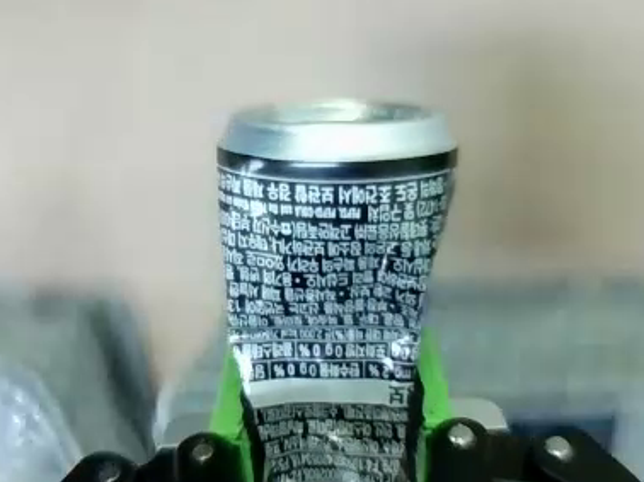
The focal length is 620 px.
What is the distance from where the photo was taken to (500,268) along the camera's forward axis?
342mm

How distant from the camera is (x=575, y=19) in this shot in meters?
0.288

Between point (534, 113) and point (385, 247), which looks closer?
point (385, 247)

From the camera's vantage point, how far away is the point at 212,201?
371mm

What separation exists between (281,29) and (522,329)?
0.202 metres

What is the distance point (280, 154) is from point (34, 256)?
368mm

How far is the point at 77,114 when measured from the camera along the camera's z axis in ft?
1.225

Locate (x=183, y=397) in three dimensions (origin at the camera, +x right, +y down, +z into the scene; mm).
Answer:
(-67, 76, 292)

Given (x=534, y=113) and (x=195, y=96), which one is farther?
(x=195, y=96)

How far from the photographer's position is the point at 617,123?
0.300m

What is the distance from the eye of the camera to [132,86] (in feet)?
1.175

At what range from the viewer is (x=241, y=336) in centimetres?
12.8

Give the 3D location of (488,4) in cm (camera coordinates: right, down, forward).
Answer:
(8.6, -12.1, 29.6)

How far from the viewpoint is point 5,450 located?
505 millimetres

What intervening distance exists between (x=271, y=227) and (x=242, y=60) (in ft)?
0.791

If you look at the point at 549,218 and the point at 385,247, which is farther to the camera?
the point at 549,218

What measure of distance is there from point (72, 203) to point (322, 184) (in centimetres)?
33.0

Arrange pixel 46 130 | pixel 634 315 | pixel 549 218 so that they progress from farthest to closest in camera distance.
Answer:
pixel 46 130
pixel 549 218
pixel 634 315

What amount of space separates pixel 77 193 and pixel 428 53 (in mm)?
243

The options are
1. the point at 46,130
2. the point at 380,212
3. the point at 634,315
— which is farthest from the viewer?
the point at 46,130

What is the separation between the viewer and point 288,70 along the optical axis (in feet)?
1.092

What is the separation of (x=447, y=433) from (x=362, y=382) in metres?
0.023

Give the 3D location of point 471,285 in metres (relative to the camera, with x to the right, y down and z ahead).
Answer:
(0.085, 0.025, 0.350)
